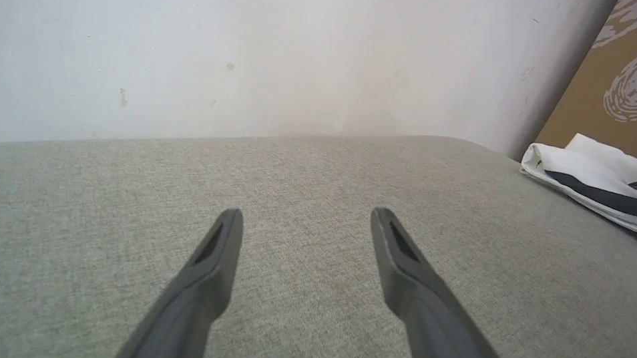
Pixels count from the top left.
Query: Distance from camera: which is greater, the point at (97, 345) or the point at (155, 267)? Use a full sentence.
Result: Comparing how far the point at (97, 345) and the point at (155, 267) are from the camera, the farther is the point at (155, 267).
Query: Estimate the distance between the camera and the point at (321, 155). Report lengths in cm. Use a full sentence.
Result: The distance between the lens and the point at (321, 155) is 32.2 centimetres.
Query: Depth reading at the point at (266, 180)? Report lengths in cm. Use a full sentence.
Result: The z-distance from the camera to the point at (266, 180) is 24.9 centimetres.
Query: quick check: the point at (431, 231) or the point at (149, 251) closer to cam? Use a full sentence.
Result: Measured from the camera, the closer of the point at (431, 231) and the point at (149, 251) is the point at (149, 251).
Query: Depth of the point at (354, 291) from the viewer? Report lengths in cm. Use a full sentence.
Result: The depth of the point at (354, 291) is 16.5 centimetres.
